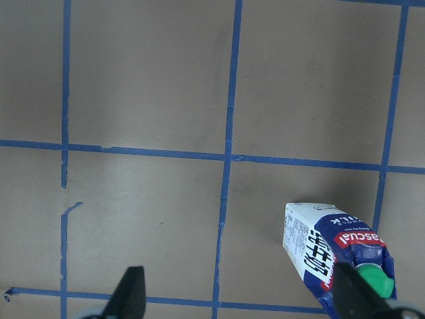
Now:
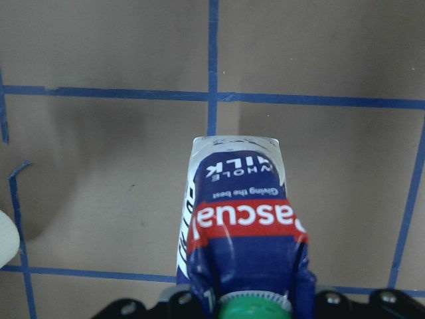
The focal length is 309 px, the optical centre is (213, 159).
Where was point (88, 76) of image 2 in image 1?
[136, 139]
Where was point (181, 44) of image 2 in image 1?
[206, 120]
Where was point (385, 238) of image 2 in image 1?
hidden
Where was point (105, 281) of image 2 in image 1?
hidden
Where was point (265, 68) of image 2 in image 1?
[266, 138]
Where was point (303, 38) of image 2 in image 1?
[293, 120]
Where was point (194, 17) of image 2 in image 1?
[217, 102]
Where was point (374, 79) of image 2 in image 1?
[343, 149]
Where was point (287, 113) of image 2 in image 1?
[281, 171]
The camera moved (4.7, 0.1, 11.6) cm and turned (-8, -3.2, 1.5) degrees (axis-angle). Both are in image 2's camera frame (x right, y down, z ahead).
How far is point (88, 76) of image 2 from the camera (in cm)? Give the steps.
Match in image 1: (136, 139)
Lens distortion: small
With the camera's turn undone = (136, 139) rotated by (8, 3.2, -1.5) degrees = (152, 97)
Parallax in x = 152 - 88 = 64 px
Pixels from centre = 152 - 213 = -61 px
Depth = (focal length · move right - pixels from centre · move ahead) / parallax = (309 · 4.7 - (-61) · 11.6) / 64 = (1452.3 - (-707.6)) / 64 = 2159.9 / 64 = 33.7 cm
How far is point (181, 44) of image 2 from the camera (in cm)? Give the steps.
Match in image 1: (206, 120)
Lens distortion: small
With the camera's turn undone = (206, 120) rotated by (8, 3.2, -1.5) degrees = (222, 75)
Parallax in x = 222 - 181 = 41 px
Pixels from centre = 222 - 213 = 9 px
Depth = (focal length · move right - pixels from centre · move ahead) / parallax = (309 · 4.7 - 9 · 11.6) / 41 = (1452.3 - 104.4) / 41 = 1347.9 / 41 = 32.9 cm
